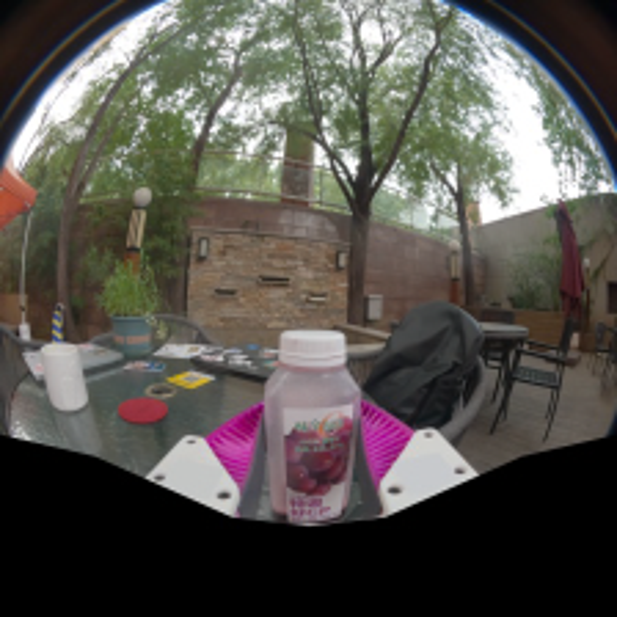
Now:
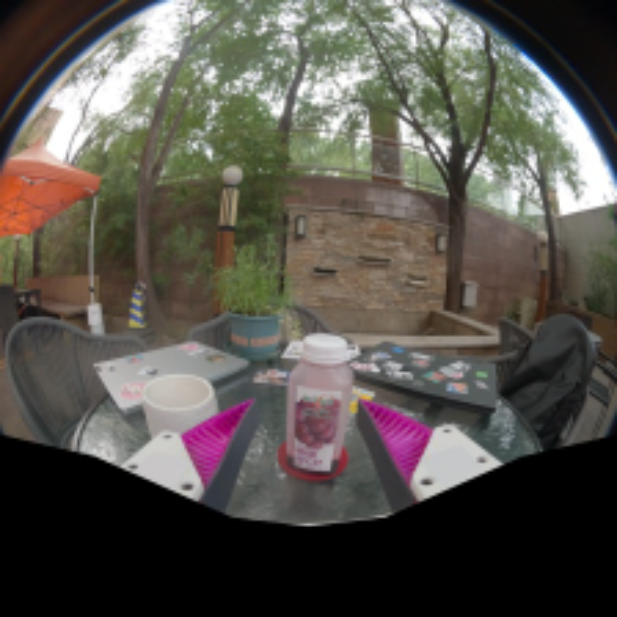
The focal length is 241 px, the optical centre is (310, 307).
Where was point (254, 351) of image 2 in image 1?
[129, 347]
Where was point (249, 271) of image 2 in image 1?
[125, 280]
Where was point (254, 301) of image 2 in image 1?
[128, 305]
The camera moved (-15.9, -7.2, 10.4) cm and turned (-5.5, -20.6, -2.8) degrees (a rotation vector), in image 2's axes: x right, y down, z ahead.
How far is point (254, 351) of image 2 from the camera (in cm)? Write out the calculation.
In image 1: (129, 347)
Lens distortion: too large to triangulate
Depth ≈ 58.2 cm
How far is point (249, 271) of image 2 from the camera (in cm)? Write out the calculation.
In image 1: (125, 280)
Lens distortion: too large to triangulate
Depth ≈ 58.5 cm
